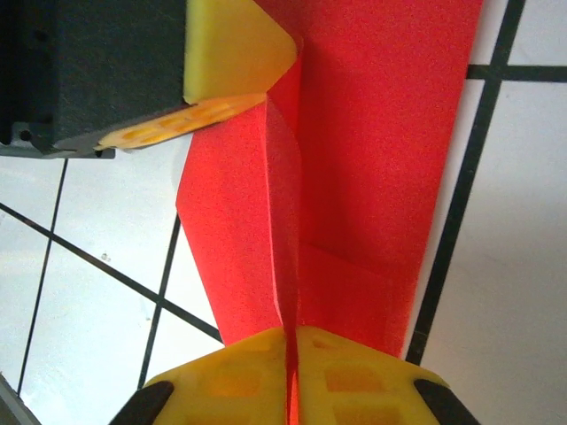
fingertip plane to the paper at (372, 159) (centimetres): 3
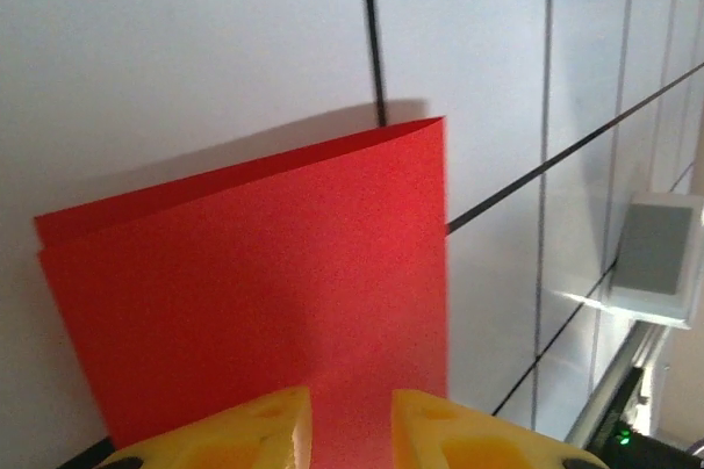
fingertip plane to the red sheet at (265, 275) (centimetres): 1
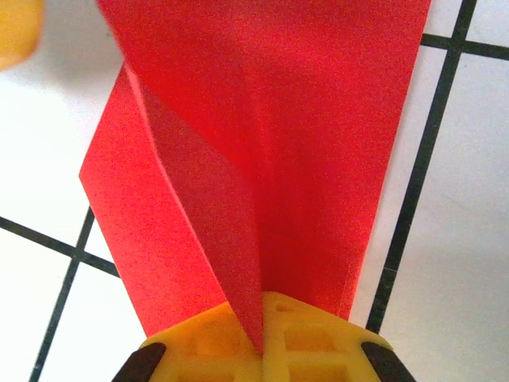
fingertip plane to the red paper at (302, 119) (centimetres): 3
